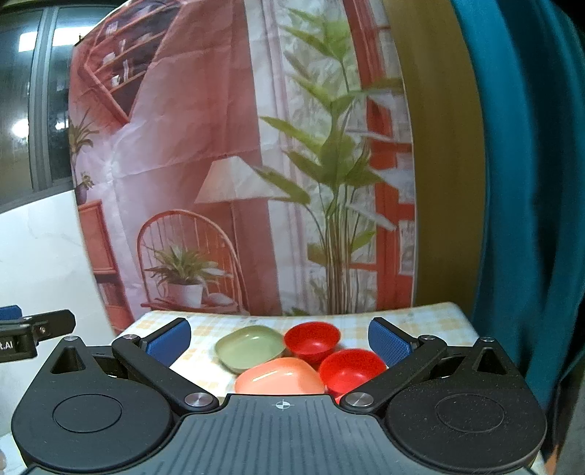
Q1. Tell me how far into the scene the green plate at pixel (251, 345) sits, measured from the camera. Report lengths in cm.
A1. about 59.7 cm

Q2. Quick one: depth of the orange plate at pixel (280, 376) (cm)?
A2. about 48.3 cm

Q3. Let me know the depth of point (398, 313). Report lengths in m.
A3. about 0.646 m

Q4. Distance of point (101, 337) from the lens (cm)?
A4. about 114.2 cm

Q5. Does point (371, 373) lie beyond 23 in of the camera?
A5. no

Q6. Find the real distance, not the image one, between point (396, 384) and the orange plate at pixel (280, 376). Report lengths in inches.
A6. about 18.4 in

